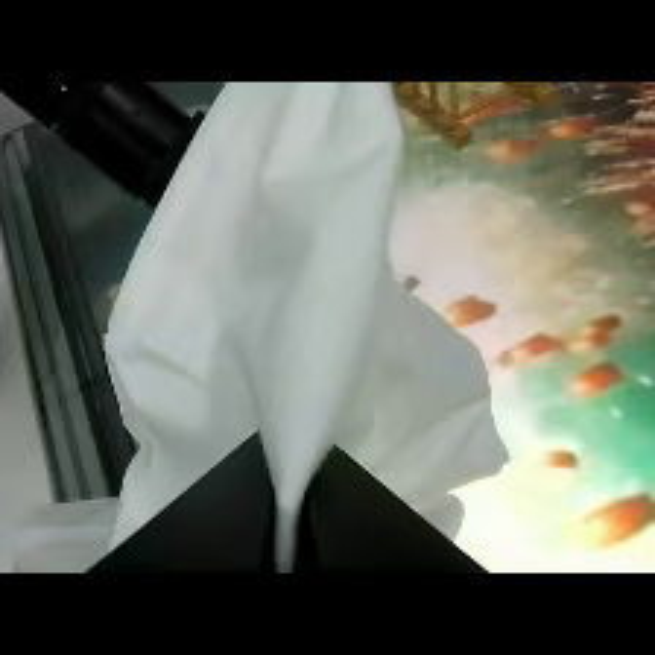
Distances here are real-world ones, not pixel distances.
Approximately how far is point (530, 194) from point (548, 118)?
0.130 meters

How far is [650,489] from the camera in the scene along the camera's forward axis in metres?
0.450

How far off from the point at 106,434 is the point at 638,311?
0.470m

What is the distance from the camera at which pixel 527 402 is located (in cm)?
51.5

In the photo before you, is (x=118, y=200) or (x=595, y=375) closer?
(x=595, y=375)

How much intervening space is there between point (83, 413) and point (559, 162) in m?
0.536

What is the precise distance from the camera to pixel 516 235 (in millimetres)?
630

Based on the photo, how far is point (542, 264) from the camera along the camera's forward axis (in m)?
0.599

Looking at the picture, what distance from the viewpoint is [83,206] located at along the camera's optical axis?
2.832 ft

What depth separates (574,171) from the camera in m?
0.667

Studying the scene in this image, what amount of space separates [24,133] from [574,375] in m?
0.892

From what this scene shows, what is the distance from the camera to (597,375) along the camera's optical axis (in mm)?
514

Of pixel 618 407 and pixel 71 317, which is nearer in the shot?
pixel 618 407

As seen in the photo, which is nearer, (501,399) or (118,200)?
(501,399)

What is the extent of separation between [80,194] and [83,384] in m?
0.334

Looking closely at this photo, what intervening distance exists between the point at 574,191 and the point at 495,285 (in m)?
0.142

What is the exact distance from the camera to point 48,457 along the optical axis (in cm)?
61.5

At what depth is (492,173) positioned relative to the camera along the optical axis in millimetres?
694

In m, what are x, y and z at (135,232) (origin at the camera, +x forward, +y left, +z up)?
(0.795, 0.176, 0.156)

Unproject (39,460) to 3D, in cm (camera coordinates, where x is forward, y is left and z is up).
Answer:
(61.1, 22.3, -8.9)

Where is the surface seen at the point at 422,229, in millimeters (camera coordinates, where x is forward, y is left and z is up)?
(667, -138, 133)
